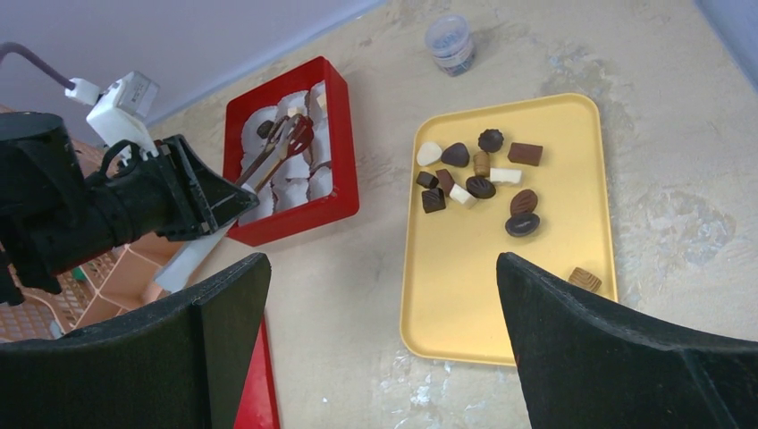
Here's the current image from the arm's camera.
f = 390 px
A crop window starts centred on the image; to move it farther from the brown rectangular chocolate seen at (525, 154), should it slide left or right? Return JSON. -> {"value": "left"}
Trimming one side off the image so that the brown rectangular chocolate seen at (525, 154) is cut out, which side goes, the left or right? Return JSON. -> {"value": "right"}
